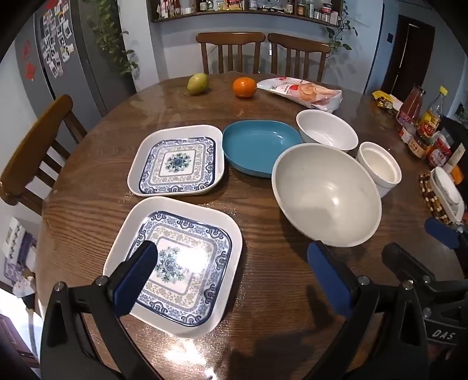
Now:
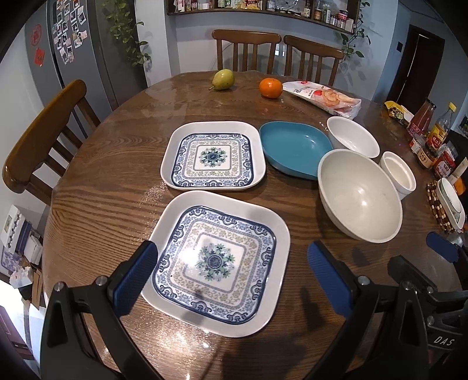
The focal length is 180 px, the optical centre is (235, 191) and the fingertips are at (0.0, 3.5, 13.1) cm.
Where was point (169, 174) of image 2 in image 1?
[136, 182]
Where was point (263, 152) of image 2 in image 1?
[224, 154]
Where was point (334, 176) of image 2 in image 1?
[300, 173]
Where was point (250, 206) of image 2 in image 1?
[205, 209]
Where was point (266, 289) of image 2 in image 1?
[220, 293]
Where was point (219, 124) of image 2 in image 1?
[187, 129]
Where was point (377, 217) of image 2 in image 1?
[353, 216]
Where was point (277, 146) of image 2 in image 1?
[241, 147]
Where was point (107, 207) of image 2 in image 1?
[87, 215]
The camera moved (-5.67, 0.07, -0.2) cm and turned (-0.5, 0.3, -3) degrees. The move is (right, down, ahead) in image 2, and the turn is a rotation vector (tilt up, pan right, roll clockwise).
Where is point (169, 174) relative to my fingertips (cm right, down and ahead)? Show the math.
In image 1: (136, 182)
Lens distortion: too large to triangulate
Depth by eye ≈ 25.5 cm
Right of the camera ≈ -9.9 cm
Down from the camera ≈ -2.5 cm
Offset = (right, down, depth) - fingertips = (-9.9, -2.5, 25.5) - (0.0, 3.5, 13.1) = (-9.9, -6.0, 12.4) cm
Is that point where the fingertips would close? no
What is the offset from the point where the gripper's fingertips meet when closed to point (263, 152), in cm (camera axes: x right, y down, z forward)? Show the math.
In image 1: (224, 154)
Lens distortion: small
With the camera's turn undone = (224, 154) rotated by (0.5, -0.3, 3) degrees = (225, 152)
Shift in x = 225 - 263 = -38 px
Pixels from centre = 225 - 235 = -10 px
Depth = (focal length * move right - pixels from centre * move ahead) / shift = (180 * (-5.67) - (-10) * (-0.2)) / (-38) = (-1020.6 - 2) / (-38) = -1022.6 / (-38) = 26.9 cm
Right of the camera ≈ 4.4 cm
Down from the camera ≈ -5.9 cm
Offset = (right, down, depth) - fingertips = (4.4, -5.9, 26.9) - (0.0, 3.5, 13.1) = (4.4, -9.4, 13.8) cm
Is that point where the fingertips would close? no
